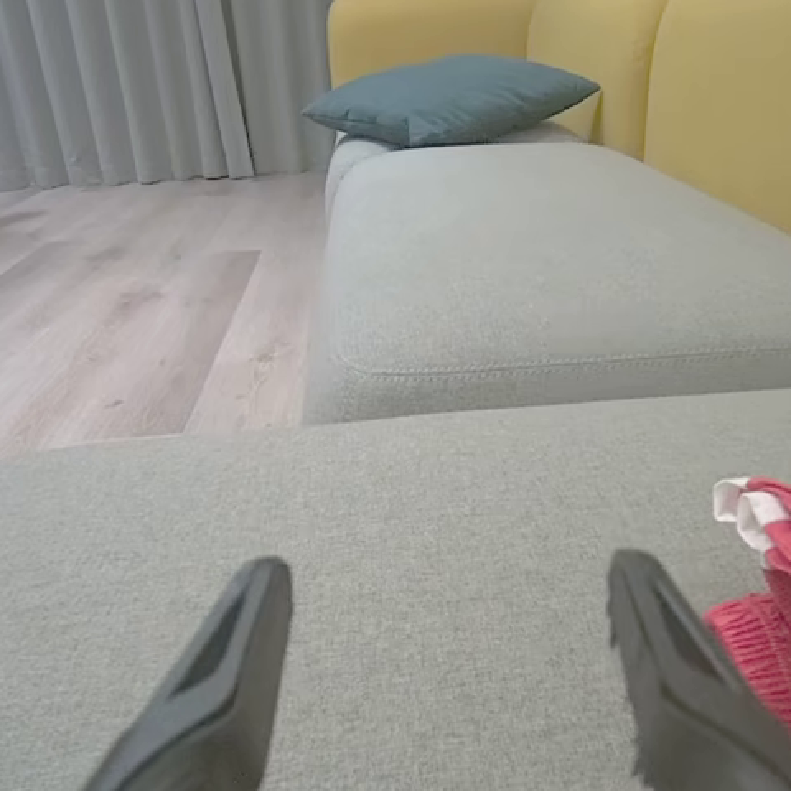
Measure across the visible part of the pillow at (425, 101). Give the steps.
Real span ~ 64.7 cm
Edge pixels: (306, 108), (596, 92)
Span in pixels = sqrt((596 - 306)**2 + (108 - 92)**2) = 290 px
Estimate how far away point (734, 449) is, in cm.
41.5
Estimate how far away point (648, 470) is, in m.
0.40
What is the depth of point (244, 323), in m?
1.81
